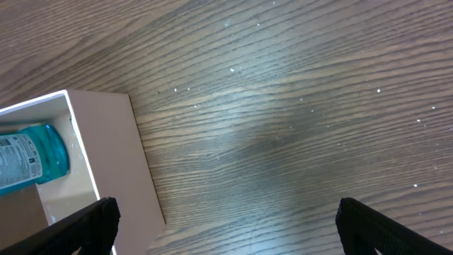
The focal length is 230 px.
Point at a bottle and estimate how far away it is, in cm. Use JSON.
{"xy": [33, 153], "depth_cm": 27.8}
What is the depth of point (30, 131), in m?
0.289
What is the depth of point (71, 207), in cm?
33.1
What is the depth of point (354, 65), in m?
0.260
